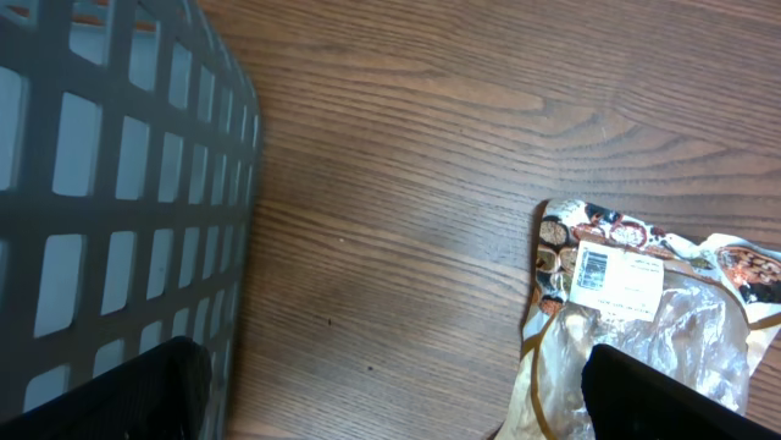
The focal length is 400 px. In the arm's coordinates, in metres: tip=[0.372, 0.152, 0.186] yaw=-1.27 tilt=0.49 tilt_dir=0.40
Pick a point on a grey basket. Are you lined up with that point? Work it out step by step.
Grey basket: pixel (131, 136)
Spot straight below the gripper: (404, 275)
Error right in the picture ≈ -0.089 m
Error up in the picture ≈ 0.063 m
Picture right, in the arm's axes = (cos(yaw), sin(yaw)) = (cos(-1.27), sin(-1.27)) = (0.296, -0.955)
Picture up, in the arm's axes = (-sin(yaw), cos(yaw)) = (0.955, 0.296)
Move = error right × picture right + error up × picture up = -0.089 × (0.296, -0.955) + 0.063 × (0.955, 0.296) = (0.034, 0.104) m
New position = tip + move = (0.372, 0.152) + (0.034, 0.104) = (0.406, 0.256) m
Length of the move = √(0.034² + 0.104²) = 0.109 m
Lined up (within 0.02 m)? 0.109 ≥ 0.02, so no
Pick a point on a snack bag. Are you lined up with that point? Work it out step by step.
Snack bag: pixel (665, 297)
Spot straight below the gripper: (404, 275)
Error right in the picture ≈ 0.161 m
Error up in the picture ≈ -0.008 m
Picture right, in the arm's axes = (cos(yaw), sin(yaw)) = (cos(-1.27), sin(-1.27)) = (0.296, -0.955)
Picture up, in the arm's axes = (-sin(yaw), cos(yaw)) = (0.955, 0.296)
Move = error right × picture right + error up × picture up = 0.161 × (0.296, -0.955) + (-0.008) × (0.955, 0.296) = (0.040, -0.156) m
New position = tip + move = (0.372, 0.152) + (0.040, -0.156) = (0.412, -0.004) m
Length of the move = √(0.040² + (-0.156)²) = 0.161 m
Lined up (within 0.02 m)? 0.161 ≥ 0.02, so no
